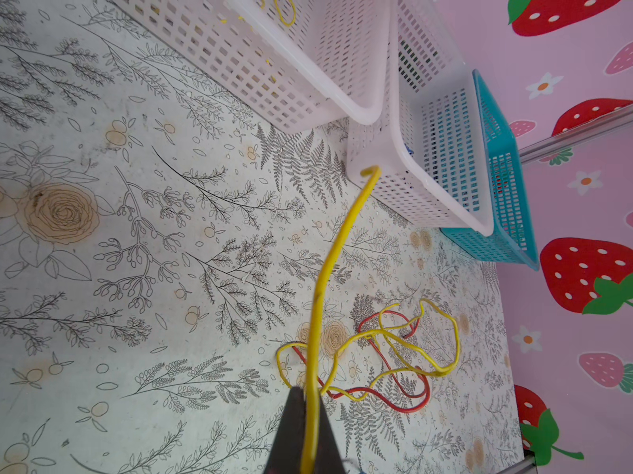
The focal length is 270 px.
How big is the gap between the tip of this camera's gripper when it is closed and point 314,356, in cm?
1.5

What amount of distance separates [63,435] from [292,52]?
27.0 centimetres

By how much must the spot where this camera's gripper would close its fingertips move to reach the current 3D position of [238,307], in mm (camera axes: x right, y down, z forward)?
(-66, 4, 141)

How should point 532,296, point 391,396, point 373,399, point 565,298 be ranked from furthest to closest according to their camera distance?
point 532,296, point 565,298, point 391,396, point 373,399

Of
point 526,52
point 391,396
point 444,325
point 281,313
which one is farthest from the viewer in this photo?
point 526,52

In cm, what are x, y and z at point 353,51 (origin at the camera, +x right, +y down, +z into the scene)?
(4.2, -20.0, 31.9)

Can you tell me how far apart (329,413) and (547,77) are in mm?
788

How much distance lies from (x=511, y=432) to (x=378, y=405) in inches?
18.49

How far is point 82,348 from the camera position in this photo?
159 mm

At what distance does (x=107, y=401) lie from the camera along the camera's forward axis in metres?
0.161

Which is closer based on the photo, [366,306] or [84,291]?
[84,291]

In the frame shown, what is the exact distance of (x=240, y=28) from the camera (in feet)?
0.650

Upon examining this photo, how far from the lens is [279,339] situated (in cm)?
25.3

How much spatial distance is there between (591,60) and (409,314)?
0.644 meters

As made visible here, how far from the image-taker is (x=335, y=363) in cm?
28.5

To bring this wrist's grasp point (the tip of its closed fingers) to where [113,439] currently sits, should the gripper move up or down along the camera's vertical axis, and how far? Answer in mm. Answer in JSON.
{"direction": "down", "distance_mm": 66}

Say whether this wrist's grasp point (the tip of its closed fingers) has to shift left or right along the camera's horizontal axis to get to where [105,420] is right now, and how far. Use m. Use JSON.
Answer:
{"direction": "left", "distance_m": 0.130}

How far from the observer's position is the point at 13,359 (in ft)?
0.455

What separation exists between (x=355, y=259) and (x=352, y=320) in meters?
0.075

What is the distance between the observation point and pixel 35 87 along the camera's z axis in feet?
0.574

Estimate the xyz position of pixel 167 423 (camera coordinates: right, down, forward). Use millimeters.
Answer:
(-106, 124, 179)

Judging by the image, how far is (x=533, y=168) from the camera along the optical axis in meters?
0.804

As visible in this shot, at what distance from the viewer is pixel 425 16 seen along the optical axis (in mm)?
471

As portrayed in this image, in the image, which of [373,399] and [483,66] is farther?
[483,66]

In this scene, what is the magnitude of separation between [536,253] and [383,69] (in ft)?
1.790

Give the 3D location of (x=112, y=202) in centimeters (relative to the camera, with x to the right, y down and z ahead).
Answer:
(-14.9, -2.3, 18.9)

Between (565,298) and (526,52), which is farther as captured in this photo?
(565,298)
